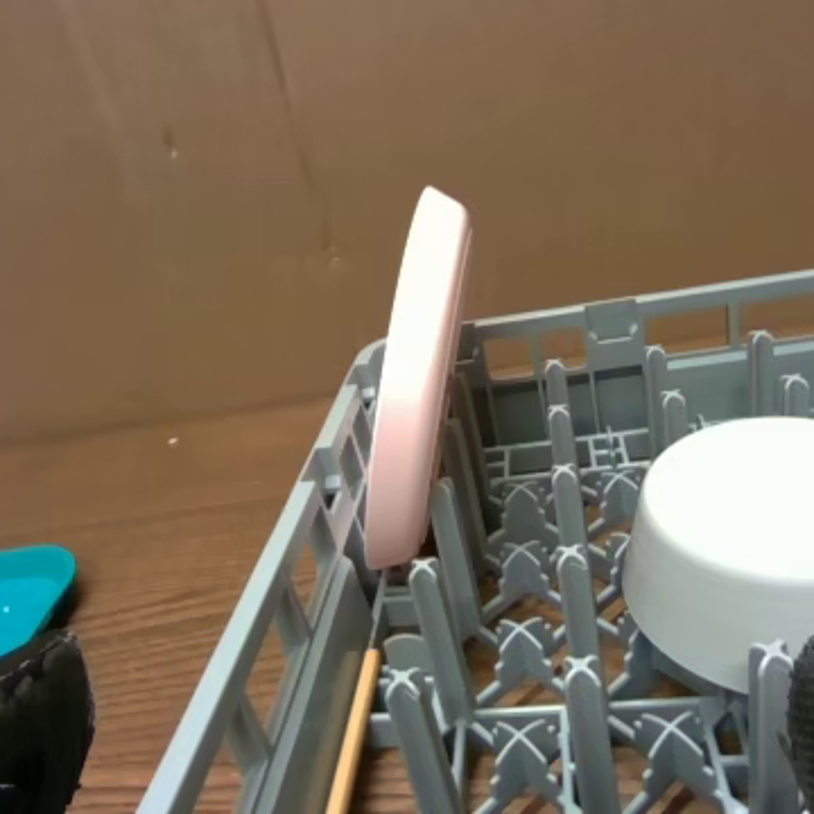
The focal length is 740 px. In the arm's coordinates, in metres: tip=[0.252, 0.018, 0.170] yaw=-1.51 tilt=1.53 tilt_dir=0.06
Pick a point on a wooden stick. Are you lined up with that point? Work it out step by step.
Wooden stick: pixel (353, 724)
Going straight down, the gripper lands: below the picture
Gap right in the picture ≈ -0.066 m
Gap up in the picture ≈ 0.133 m
Picture right, in the arm's axes = (cos(yaw), sin(yaw)) = (cos(-1.51), sin(-1.51)) = (0.061, -0.998)
Picture up, in the arm's axes = (-sin(yaw), cos(yaw)) = (0.998, 0.061)
Move = gap right * picture right + gap up * picture up = -0.066 * (0.061, -0.998) + 0.133 * (0.998, 0.061) = (0.129, 0.074) m
New position = tip + move = (0.252, 0.018) + (0.129, 0.074) = (0.381, 0.092) m
Length of the move = sqrt(0.129^2 + 0.074^2) = 0.149 m
Lined up (within 0.02 m)? 0.149 >= 0.02, so no
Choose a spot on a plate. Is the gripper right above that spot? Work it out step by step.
Plate: pixel (412, 371)
Going straight down, the gripper lands: below the picture
Gap right in the picture ≈ -0.016 m
Gap up in the picture ≈ 0.177 m
Picture right, in the arm's axes = (cos(yaw), sin(yaw)) = (cos(-1.51), sin(-1.51)) = (0.061, -0.998)
Picture up, in the arm's axes = (-sin(yaw), cos(yaw)) = (0.998, 0.061)
Move = gap right * picture right + gap up * picture up = -0.016 * (0.061, -0.998) + 0.177 * (0.998, 0.061) = (0.176, 0.027) m
New position = tip + move = (0.252, 0.018) + (0.176, 0.027) = (0.428, 0.045) m
Length of the move = sqrt(0.176^2 + 0.027^2) = 0.178 m
Lined up (within 0.02 m)? 0.178 >= 0.02, so no
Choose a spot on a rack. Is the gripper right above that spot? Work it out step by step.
Rack: pixel (286, 611)
Going straight down, the gripper lands: below the picture
Gap right in the picture ≈ -0.077 m
Gap up in the picture ≈ 0.137 m
Picture right, in the arm's axes = (cos(yaw), sin(yaw)) = (cos(-1.51), sin(-1.51)) = (0.061, -0.998)
Picture up, in the arm's axes = (-sin(yaw), cos(yaw)) = (0.998, 0.061)
Move = gap right * picture right + gap up * picture up = -0.077 * (0.061, -0.998) + 0.137 * (0.998, 0.061) = (0.132, 0.085) m
New position = tip + move = (0.252, 0.018) + (0.132, 0.085) = (0.384, 0.103) m
Length of the move = sqrt(0.132^2 + 0.085^2) = 0.157 m
Lined up (within 0.02 m)? 0.157 >= 0.02, so no
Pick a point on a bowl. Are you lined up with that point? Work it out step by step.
Bowl: pixel (797, 543)
Going straight down, the gripper lands: below the picture
Gap right in the picture ≈ 0.098 m
Gap up in the picture ≈ 0.120 m
Picture right, in the arm's axes = (cos(yaw), sin(yaw)) = (cos(-1.51), sin(-1.51)) = (0.061, -0.998)
Picture up, in the arm's axes = (-sin(yaw), cos(yaw)) = (0.998, 0.061)
Move = gap right * picture right + gap up * picture up = 0.098 * (0.061, -0.998) + 0.120 * (0.998, 0.061) = (0.126, -0.090) m
New position = tip + move = (0.252, 0.018) + (0.126, -0.090) = (0.378, -0.072) m
Length of the move = sqrt(0.126^2 + (-0.090)^2) = 0.155 m
Lined up (within 0.02 m)? 0.155 >= 0.02, so no
